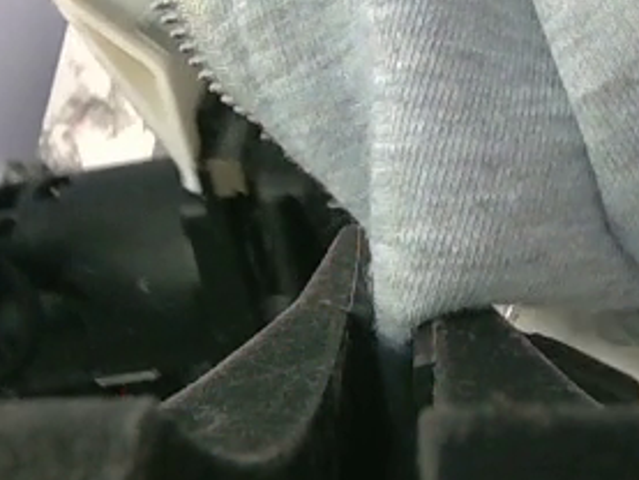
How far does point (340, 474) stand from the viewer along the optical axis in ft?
0.288

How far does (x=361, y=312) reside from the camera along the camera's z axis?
4.22 inches

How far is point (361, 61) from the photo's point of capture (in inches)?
5.08

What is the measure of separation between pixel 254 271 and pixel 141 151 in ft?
1.305

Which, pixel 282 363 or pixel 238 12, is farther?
pixel 238 12

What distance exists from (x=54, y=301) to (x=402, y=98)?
14.2 centimetres

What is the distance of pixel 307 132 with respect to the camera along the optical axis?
0.135 metres

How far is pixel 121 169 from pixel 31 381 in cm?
5.7

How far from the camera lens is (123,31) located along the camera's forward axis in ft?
0.642

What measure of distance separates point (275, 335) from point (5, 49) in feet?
2.373

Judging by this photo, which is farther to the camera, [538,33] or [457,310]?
[538,33]

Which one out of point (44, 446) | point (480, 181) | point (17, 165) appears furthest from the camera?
point (17, 165)

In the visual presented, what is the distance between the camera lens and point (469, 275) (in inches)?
4.40

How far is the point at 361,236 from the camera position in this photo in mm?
136

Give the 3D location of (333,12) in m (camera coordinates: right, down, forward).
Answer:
(0.002, -0.034, 0.132)

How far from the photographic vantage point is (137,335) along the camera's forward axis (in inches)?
9.36

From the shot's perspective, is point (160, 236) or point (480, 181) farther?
point (160, 236)

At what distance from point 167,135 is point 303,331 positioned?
0.384 ft

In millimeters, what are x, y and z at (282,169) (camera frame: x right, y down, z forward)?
(-8, -17, 215)

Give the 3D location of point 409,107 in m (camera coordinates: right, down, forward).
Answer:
(0.012, -0.018, 0.120)

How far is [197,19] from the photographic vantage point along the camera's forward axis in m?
0.139

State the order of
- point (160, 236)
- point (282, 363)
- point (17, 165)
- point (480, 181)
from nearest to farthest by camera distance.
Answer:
1. point (282, 363)
2. point (480, 181)
3. point (160, 236)
4. point (17, 165)
